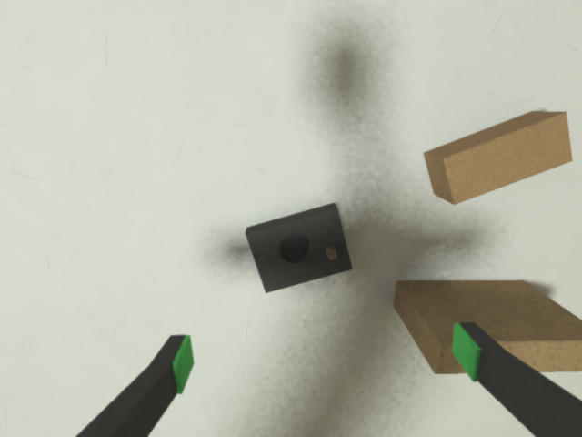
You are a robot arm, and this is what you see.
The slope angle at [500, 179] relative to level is 0 deg.
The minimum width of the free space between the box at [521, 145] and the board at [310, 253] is 71 millimeters.
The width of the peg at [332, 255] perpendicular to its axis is 7 millimeters.
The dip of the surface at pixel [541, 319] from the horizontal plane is 90 deg.
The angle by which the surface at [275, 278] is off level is 0 deg.
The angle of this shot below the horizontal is 72 deg.
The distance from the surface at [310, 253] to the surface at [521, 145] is 154 millimeters.
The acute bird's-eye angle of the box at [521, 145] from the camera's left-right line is 21 deg.
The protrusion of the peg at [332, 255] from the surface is 9 millimeters.
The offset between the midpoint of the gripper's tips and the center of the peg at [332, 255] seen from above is 22 millimeters.
